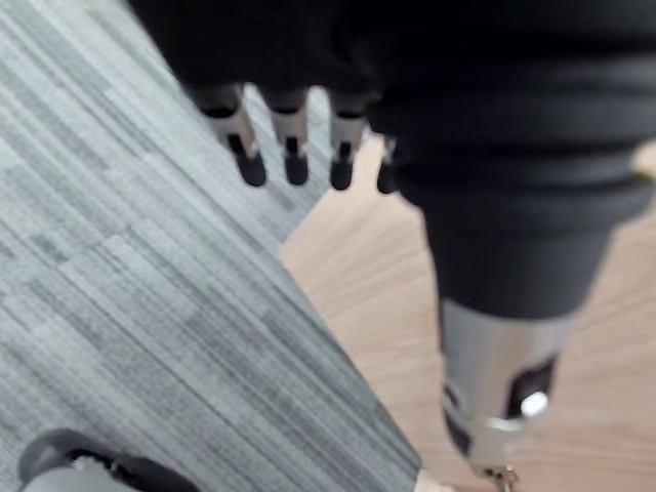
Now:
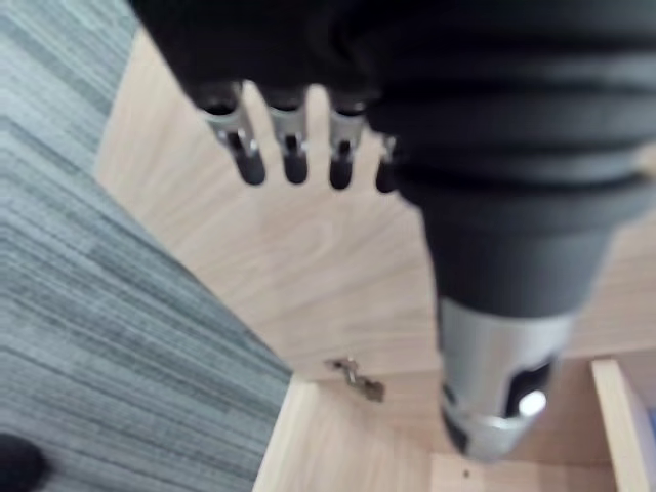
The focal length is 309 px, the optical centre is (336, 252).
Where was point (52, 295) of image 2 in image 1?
[233, 351]
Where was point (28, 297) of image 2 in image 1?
[217, 351]
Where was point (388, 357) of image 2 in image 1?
[563, 475]
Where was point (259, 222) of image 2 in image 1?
[428, 306]
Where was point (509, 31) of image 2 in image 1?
on the gripper
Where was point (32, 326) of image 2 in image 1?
[217, 376]
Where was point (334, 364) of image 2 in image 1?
[484, 470]
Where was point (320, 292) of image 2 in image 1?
hidden
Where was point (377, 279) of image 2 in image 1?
[565, 380]
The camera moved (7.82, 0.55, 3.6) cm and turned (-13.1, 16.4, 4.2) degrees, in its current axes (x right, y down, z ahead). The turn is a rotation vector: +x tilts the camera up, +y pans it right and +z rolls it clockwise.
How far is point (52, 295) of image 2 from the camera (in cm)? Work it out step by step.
Same point in image 1: (233, 351)
Lens distortion: small
Without the rotation = (233, 351) rotated by (13.1, -16.4, -4.2) degrees = (136, 297)
Parallax in x = 136 - 52 = 84 px
Pixels from centre = 136 - 336 = -200 px
Depth = (focal length × move right - pixels from centre × move ahead) / parallax = (309 × 7.82 - (-200) × 3.6) / 84 = (2416.38 - (-720)) / 84 = 3136.38 / 84 = 37.3 cm
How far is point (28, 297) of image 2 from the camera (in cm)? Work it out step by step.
Same point in image 1: (217, 351)
Lens distortion: small
Without the rotation = (217, 351) rotated by (13.1, -16.4, -4.2) degrees = (116, 299)
Parallax in x = 116 - 28 = 88 px
Pixels from centre = 116 - 336 = -220 px
Depth = (focal length × move right - pixels from centre × move ahead) / parallax = (309 × 7.82 - (-220) × 3.6) / 88 = (2416.38 - (-792)) / 88 = 3208.38 / 88 = 36.5 cm
